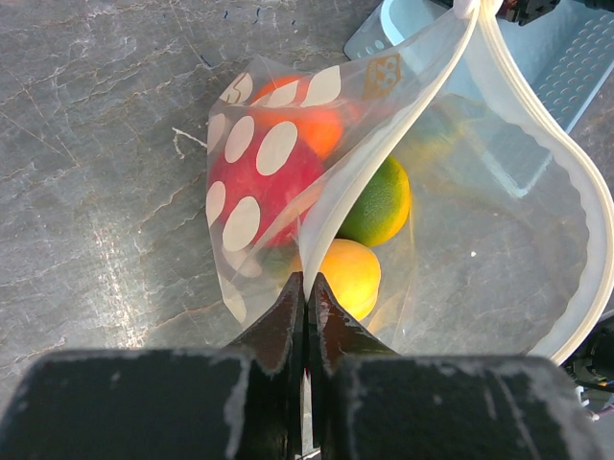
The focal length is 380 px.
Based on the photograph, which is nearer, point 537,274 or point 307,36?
point 307,36

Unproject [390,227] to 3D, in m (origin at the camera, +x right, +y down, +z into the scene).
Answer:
(0.059, -0.001, 0.282)

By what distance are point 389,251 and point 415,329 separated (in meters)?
0.10

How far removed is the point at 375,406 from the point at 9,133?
1.076 feet

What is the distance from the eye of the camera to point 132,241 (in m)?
0.30

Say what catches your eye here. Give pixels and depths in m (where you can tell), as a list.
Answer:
- whitish zipper (384, 144)
- bag (499, 241): 0.445 m
- red fruit (270, 183)

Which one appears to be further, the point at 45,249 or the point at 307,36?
the point at 307,36

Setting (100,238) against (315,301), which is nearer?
(315,301)

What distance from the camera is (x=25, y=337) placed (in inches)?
10.88

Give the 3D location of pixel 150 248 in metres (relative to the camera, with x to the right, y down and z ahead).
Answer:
(-0.132, 0.016, 0.302)

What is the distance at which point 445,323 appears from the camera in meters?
0.42

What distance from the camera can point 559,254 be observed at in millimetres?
482

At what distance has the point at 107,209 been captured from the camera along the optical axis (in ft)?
0.94

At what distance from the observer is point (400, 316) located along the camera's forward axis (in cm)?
40.1

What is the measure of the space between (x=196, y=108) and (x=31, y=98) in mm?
113

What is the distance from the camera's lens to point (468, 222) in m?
0.42

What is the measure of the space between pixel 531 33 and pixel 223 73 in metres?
0.36

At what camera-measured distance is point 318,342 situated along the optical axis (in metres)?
0.08
